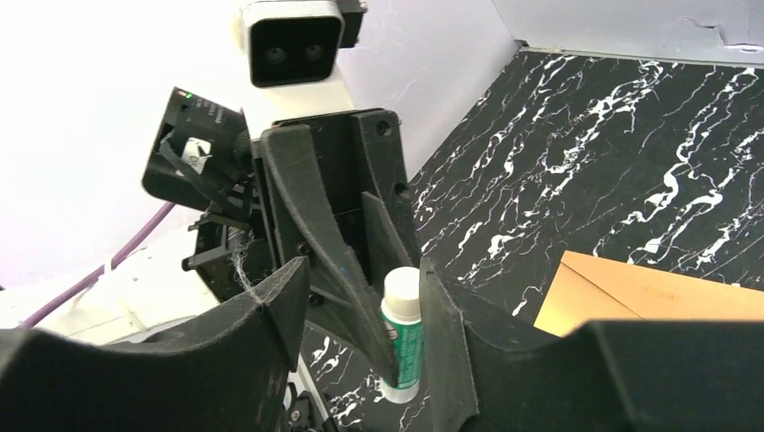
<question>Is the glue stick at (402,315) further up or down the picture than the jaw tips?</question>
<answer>Down.</answer>
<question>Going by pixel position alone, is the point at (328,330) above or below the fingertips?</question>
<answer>Below.</answer>
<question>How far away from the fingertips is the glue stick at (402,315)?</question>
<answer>2.5 centimeters.</answer>
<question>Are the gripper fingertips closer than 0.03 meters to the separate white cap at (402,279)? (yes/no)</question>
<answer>Yes.</answer>
